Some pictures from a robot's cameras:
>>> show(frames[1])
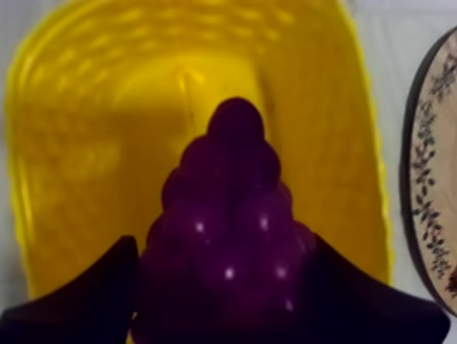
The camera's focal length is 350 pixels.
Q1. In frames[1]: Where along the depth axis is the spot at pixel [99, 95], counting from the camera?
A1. 251 mm

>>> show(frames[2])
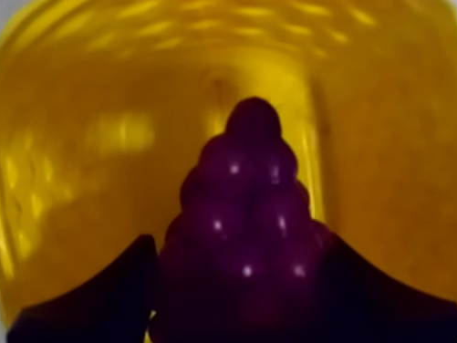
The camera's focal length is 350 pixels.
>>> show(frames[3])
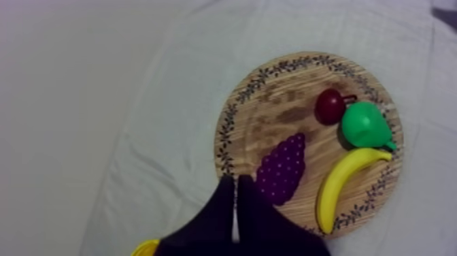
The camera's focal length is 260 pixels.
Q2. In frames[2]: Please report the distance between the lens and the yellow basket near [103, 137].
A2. 197 mm

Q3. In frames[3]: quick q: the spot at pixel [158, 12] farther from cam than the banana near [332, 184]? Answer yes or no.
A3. yes

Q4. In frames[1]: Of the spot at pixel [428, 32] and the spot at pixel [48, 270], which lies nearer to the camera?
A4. the spot at pixel [48, 270]

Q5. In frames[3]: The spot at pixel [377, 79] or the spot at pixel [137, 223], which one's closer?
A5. the spot at pixel [377, 79]

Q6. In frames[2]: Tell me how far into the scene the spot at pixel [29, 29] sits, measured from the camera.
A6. 109 mm

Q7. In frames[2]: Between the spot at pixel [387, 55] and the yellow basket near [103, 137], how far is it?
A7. 158 mm

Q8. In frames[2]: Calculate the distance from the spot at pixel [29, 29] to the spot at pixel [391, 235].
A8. 190 mm

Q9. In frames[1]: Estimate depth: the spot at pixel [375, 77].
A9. 275 mm

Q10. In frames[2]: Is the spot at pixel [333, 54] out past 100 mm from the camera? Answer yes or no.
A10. yes

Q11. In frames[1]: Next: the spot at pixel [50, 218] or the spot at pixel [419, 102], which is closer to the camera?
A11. the spot at pixel [50, 218]

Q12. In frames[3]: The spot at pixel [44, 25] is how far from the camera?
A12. 343 mm

